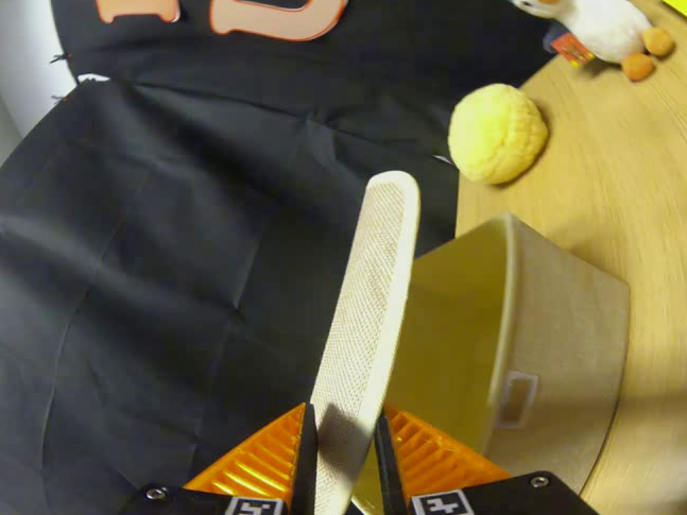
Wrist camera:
Prompt: Assess if the open storage box near column 553, row 333 is at a larger distance from the camera than the yellow ball near column 498, row 133.
Response: no

Prompt: Estimate how far from the lens the spot at pixel column 272, row 492 is. Report lengths in centimeters. Digits only.
Response: 7.8

Prompt: What's the distance to the spot at pixel column 396, row 423 from the camera position? Report lengths in centimeters. Digits only.
Response: 12.3

Prompt: distance camera the spot at pixel column 126, row 119
Report lengths in centimeters. Digits only.
Response: 86.8

Prompt: Camera distance of the spot at pixel column 159, row 64? Report lengths in centimeters. Digits only.
Response: 82.3

Prompt: what depth is the spot at pixel column 169, row 131 at
Report lengths in centimeters. Digits only.
Response: 87.4

